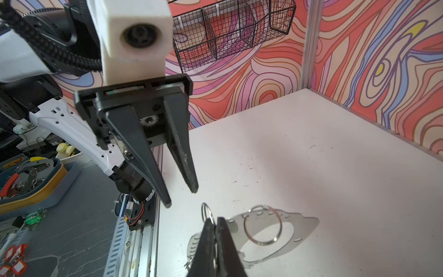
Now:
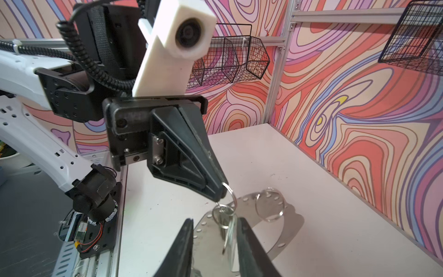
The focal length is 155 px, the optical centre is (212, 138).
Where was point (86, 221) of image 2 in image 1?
[132, 200]
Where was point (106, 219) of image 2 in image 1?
[147, 199]
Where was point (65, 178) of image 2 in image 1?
[106, 165]
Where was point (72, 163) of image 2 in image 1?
[110, 152]
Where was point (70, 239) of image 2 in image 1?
[122, 215]
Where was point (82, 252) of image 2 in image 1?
[130, 225]
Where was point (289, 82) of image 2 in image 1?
[331, 29]
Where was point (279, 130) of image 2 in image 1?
[323, 94]
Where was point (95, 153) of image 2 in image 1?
hidden
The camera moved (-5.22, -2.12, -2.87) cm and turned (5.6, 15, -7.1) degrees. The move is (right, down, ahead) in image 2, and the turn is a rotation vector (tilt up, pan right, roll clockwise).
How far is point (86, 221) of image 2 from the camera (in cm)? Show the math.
In image 1: (132, 200)
Lens distortion: small, but non-square pixels can throw off triangulation
Depth by eye ≈ 41.4 cm
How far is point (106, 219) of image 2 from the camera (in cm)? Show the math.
In image 1: (147, 199)
Lens distortion: small, but non-square pixels can throw off triangulation
Depth by eye ≈ 41.0 cm
